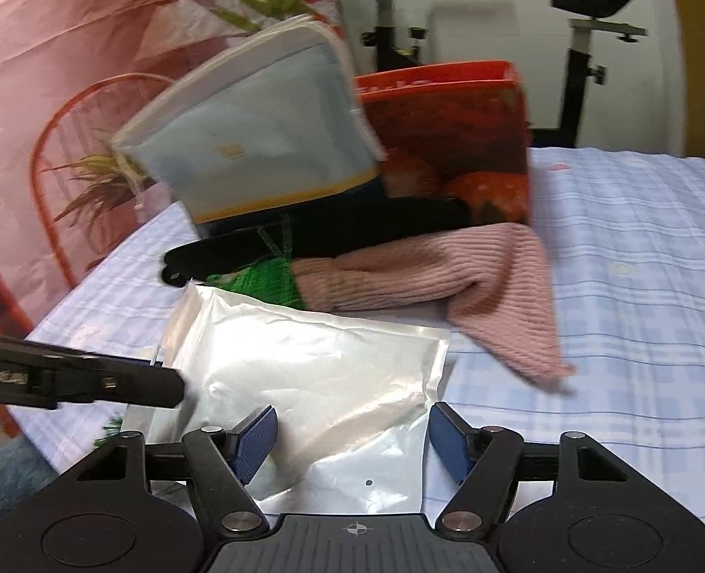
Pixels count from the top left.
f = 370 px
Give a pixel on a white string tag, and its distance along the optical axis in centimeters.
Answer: white string tag not visible
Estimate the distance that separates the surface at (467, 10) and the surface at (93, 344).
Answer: 140.1 cm
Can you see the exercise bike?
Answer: yes
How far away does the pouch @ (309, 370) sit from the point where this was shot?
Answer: 15.0 cm
